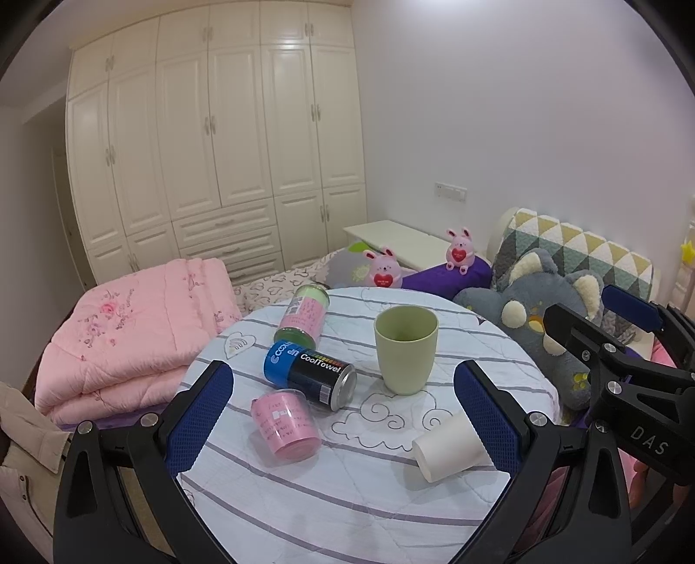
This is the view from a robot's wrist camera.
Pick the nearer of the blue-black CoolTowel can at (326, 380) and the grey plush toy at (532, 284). The blue-black CoolTowel can
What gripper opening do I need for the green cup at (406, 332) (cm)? ~6.9 centimetres
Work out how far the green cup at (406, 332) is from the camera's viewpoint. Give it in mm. ~346 millimetres
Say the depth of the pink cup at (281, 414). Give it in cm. ~25.1 centimetres
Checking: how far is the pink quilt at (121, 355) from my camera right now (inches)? ~23.9 inches
